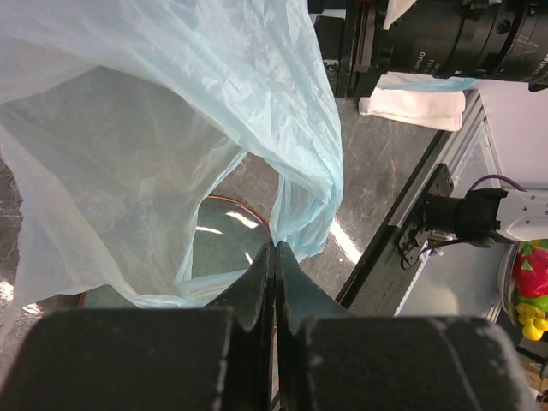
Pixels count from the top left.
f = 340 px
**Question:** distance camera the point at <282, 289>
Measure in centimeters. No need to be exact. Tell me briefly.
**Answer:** The point at <282, 289> sits 9 cm from the camera.

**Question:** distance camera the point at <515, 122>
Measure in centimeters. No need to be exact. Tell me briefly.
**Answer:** The point at <515, 122> sits 71 cm from the camera.

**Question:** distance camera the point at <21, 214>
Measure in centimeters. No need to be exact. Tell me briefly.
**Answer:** The point at <21, 214> sits 25 cm from the camera.

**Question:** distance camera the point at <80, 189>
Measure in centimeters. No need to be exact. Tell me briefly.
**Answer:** The point at <80, 189> sits 27 cm from the camera.

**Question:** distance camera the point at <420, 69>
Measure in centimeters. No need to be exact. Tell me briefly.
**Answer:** The point at <420, 69> sits 18 cm from the camera.

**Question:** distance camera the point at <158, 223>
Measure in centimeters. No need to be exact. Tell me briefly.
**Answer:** The point at <158, 223> sits 30 cm from the camera.

